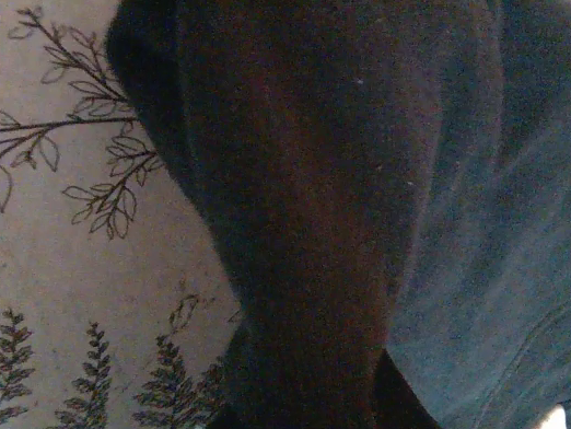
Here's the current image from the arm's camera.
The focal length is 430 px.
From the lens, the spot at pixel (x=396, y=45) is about 8 cm away.
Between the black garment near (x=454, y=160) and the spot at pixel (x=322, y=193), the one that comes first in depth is the spot at pixel (x=322, y=193).
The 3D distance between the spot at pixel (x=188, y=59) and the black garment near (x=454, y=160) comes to 7 cm.
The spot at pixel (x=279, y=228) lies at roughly 7 cm from the camera.
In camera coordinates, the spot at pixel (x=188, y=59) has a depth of 6 cm.
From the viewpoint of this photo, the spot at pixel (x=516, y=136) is 12 cm away.
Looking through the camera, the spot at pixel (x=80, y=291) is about 7 cm away.
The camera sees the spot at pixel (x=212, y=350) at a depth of 9 cm.
